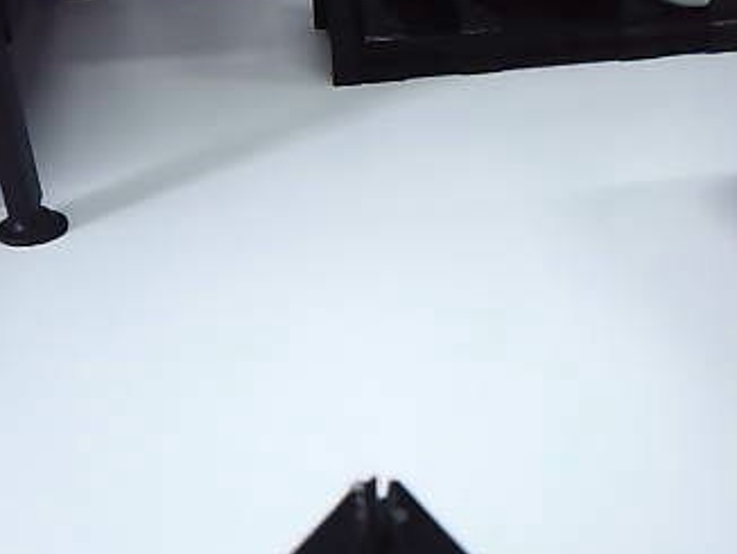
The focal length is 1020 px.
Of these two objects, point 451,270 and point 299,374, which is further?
point 451,270

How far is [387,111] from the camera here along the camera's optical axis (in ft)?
1.759

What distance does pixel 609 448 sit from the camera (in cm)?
30.4

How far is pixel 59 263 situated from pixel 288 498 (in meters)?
0.170

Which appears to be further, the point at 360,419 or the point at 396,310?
the point at 396,310

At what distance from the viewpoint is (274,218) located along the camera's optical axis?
43.7 cm

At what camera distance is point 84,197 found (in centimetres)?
45.9

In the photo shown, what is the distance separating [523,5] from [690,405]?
1.178ft

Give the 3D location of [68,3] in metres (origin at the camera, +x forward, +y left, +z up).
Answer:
(0.713, 0.205, 0.187)

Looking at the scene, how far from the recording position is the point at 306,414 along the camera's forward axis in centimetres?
32.3

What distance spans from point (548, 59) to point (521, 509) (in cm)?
35.9

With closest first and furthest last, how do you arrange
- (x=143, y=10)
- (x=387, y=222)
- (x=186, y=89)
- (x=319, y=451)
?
(x=319, y=451)
(x=387, y=222)
(x=186, y=89)
(x=143, y=10)

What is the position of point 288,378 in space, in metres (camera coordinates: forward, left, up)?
(0.340, 0.027, -0.034)

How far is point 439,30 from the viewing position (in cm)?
57.4

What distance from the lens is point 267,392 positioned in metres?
0.334

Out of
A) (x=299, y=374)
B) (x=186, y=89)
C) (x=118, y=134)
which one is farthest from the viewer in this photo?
(x=186, y=89)

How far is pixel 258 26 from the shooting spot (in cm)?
66.1

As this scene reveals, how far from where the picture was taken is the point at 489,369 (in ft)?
1.115

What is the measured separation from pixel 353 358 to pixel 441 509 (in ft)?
0.257

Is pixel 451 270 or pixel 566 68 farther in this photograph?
pixel 566 68

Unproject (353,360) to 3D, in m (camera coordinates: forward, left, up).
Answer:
(0.347, 0.005, -0.028)

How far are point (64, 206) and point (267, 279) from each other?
0.114 m

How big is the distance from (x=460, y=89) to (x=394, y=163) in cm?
9.9
